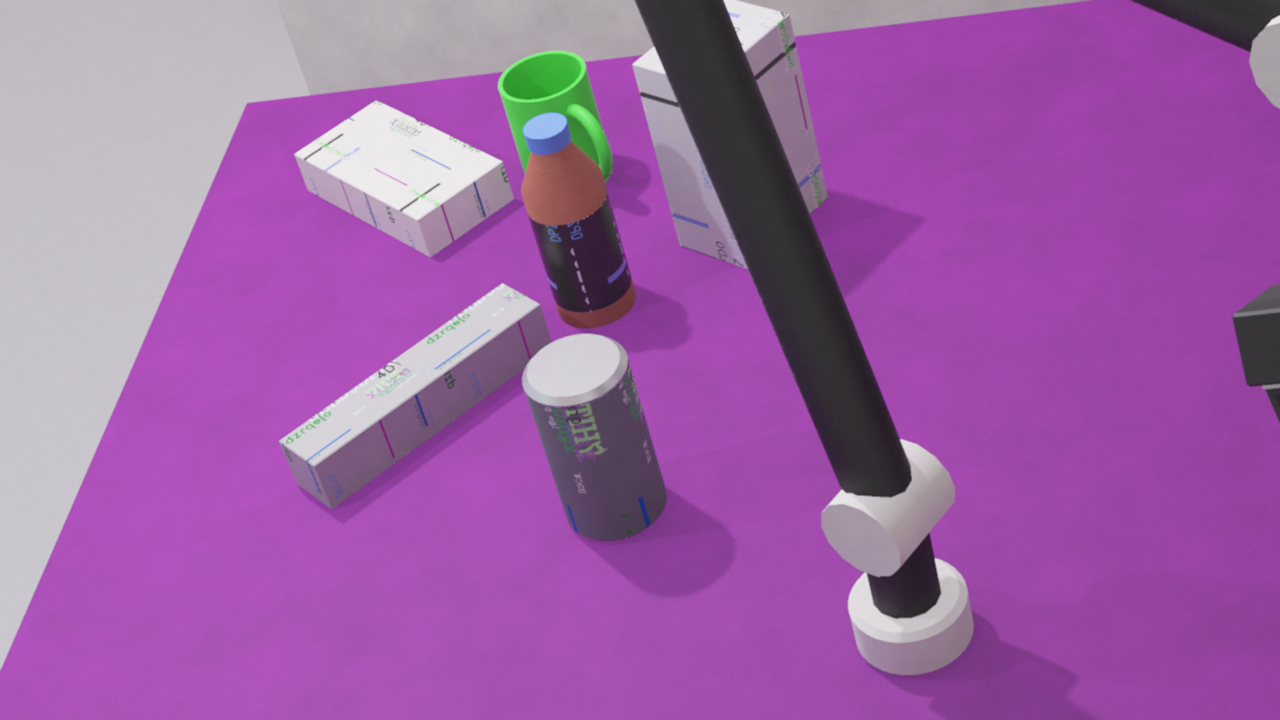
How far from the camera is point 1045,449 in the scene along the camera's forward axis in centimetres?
146.8

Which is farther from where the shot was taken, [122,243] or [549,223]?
[122,243]

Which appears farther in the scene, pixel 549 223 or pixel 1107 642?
pixel 549 223

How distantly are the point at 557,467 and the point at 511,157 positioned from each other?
1.498 ft

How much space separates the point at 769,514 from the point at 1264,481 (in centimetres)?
30.0

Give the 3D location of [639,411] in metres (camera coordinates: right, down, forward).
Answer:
(0.000, 0.032, 1.452)

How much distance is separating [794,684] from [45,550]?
61.25 inches

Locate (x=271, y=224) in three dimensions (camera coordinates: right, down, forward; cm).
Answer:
(-28.9, -10.6, 185.5)

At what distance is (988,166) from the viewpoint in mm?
1706

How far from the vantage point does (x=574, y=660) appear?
141.7 centimetres

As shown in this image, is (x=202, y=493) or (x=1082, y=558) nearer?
(x=1082, y=558)

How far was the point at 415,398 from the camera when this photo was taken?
1.586 metres

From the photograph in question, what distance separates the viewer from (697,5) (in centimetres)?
113.3

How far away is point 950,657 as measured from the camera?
1343 millimetres

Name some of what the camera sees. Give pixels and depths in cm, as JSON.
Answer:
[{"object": "can", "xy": [595, 436], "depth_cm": 143.0}]

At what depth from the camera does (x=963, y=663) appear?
4.421 ft

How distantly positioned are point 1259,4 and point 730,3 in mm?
669

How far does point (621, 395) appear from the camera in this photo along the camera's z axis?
4.682ft
